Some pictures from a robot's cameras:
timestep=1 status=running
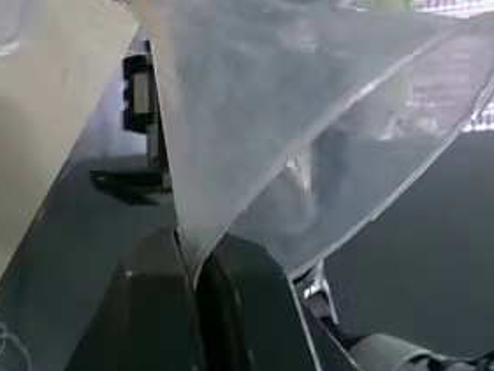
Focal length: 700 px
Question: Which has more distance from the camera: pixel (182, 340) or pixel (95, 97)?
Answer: pixel (95, 97)

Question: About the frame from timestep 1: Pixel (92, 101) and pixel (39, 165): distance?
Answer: approx. 2.7 in

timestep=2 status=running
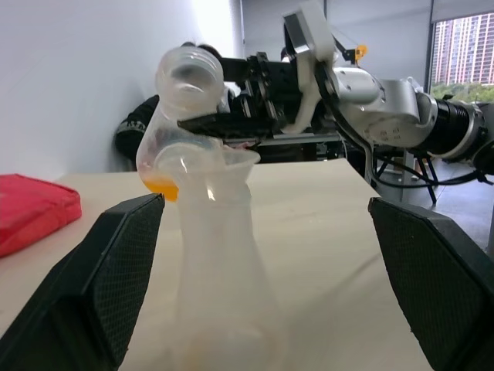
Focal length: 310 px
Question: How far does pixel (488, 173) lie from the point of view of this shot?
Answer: approx. 13.2 in

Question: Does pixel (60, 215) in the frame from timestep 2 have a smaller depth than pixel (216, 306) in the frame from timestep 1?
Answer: no

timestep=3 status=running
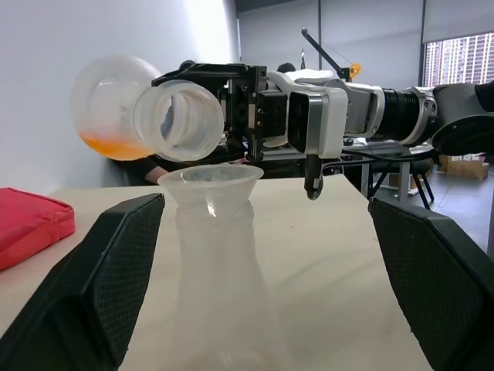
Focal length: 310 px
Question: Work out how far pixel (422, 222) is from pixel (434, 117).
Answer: approx. 11.4 in

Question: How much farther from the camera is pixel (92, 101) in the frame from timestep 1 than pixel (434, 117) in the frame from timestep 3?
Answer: 3.6 in

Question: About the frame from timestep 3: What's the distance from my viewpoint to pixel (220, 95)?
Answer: approx. 8.9 in

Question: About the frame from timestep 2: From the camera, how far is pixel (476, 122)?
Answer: approx. 12.2 in

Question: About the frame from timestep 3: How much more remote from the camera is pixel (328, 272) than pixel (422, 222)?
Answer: approx. 11.0 in

